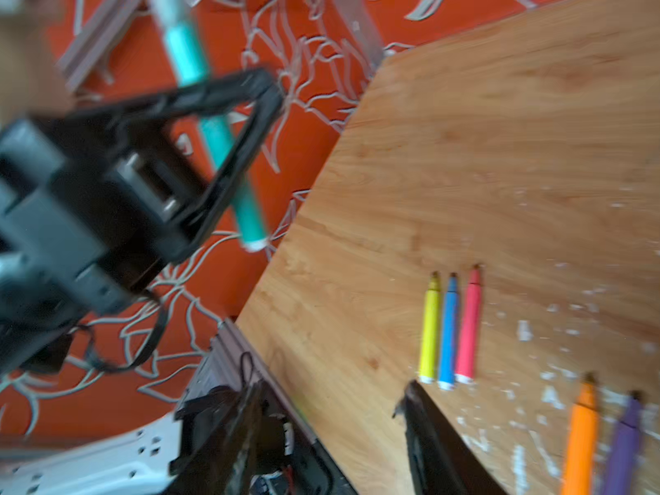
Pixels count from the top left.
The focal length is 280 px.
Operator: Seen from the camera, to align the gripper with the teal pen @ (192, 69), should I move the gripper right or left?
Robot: left
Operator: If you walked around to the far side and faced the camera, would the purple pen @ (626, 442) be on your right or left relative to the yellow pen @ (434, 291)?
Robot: left
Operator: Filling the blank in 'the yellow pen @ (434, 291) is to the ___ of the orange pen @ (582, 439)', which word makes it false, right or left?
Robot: right
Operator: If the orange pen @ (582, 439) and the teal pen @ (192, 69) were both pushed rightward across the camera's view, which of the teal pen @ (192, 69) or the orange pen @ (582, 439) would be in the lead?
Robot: the orange pen
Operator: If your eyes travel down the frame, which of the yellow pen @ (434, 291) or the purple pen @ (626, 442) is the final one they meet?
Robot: the purple pen
